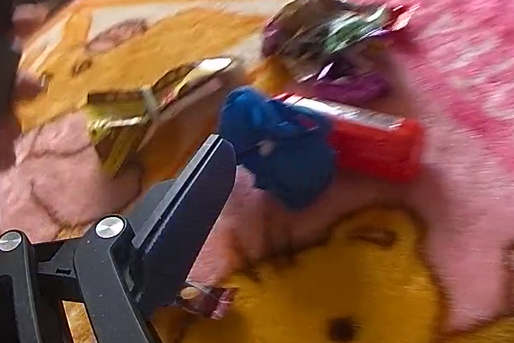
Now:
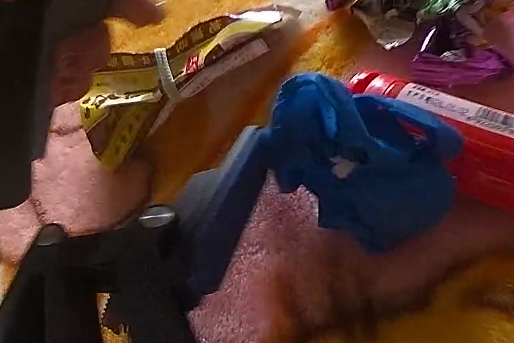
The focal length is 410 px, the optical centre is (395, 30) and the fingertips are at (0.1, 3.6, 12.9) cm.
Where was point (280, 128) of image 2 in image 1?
[227, 120]
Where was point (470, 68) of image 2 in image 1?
[355, 88]
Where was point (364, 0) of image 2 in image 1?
[287, 49]
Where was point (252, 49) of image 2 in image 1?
[211, 85]
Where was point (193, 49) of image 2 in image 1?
[168, 87]
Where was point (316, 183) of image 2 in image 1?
[251, 162]
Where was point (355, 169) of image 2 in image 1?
[274, 147]
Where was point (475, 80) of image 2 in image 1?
[360, 97]
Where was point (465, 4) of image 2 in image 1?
[350, 46]
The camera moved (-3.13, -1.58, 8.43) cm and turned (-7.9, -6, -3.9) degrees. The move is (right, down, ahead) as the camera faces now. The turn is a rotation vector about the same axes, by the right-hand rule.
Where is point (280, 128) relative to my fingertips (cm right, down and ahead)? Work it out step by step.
In image 1: (227, 120)
Lens distortion: too large to triangulate
Depth ≈ 11.8 cm
Right of the camera ≈ -3.5 cm
Down from the camera ≈ 2.9 cm
From the fingertips = (right, down, depth) - fingertips = (-3.5, 2.9, 11.8) - (0.1, 3.6, 12.9) = (-3.6, -0.7, -1.1) cm
Between the fingers? maybe
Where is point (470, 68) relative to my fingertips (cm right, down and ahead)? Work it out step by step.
In image 1: (355, 88)
Lens distortion: small
Corrected for the turn = (355, 88) rotated by (7.9, 6, 3.9) degrees = (396, 30)
Disparity in x = 396 - 470 = -74 px
Pixels from centre = 396 - 395 = 1 px
Depth = (focal length × move right - pixels from centre × move ahead) / disparity = (410 × (-3.13) - 1 × 8.43) / (-74) = (-1283.3 - 8.43) / (-74) = -1291.73 / (-74) = 17.5 cm
Right of the camera = (x - centre x) × depth / focal length = (470 - 395) × 17.5 / 410 = 3.2 cm
Down from the camera = (y - centre y) × depth / focal length = (68 - 30) × 17.5 / 410 = 1.6 cm
From the fingertips = (right, down, depth) - fingertips = (3.2, 1.6, 17.5) - (0.1, 3.6, 12.9) = (3.1, -2.0, 4.6) cm
Between the fingers? no
